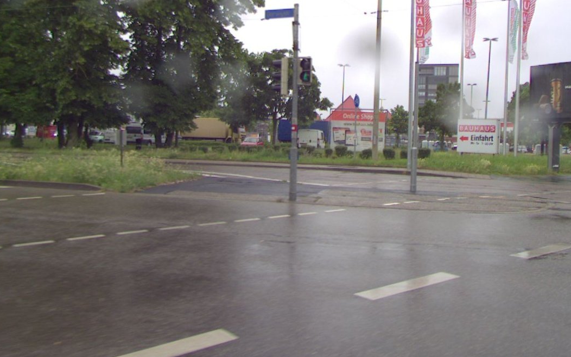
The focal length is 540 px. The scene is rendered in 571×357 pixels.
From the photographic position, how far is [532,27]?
3275 centimetres

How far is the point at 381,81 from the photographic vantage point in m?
26.7

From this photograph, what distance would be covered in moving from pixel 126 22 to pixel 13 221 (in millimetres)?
36211

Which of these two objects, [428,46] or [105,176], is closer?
[105,176]

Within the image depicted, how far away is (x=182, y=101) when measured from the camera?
4065cm

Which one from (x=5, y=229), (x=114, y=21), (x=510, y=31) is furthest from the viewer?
(x=510, y=31)

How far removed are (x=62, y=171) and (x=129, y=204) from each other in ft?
12.1

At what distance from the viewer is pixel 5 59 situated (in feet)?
114

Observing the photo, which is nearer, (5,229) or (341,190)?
(5,229)

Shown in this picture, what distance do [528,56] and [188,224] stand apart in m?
30.1

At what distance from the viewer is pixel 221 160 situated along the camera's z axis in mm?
26976

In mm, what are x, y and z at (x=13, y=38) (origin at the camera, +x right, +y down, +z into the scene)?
(-18890, -9302, 36694)

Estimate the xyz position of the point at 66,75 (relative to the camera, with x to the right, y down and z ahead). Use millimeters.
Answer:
(-14037, -6313, 34033)

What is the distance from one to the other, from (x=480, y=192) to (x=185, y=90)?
29822 millimetres

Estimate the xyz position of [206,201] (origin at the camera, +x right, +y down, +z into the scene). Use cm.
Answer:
(-164, 46, 1125)

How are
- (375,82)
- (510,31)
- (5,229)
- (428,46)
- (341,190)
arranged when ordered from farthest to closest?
(428,46) > (510,31) > (375,82) > (341,190) > (5,229)

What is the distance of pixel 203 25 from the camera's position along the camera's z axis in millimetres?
38222

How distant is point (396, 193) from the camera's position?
534 inches

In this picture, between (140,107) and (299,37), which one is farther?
(140,107)

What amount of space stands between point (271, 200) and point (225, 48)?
109ft

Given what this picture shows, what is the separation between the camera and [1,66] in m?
34.6

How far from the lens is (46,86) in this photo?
34472 millimetres

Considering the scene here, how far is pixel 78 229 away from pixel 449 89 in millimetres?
54098
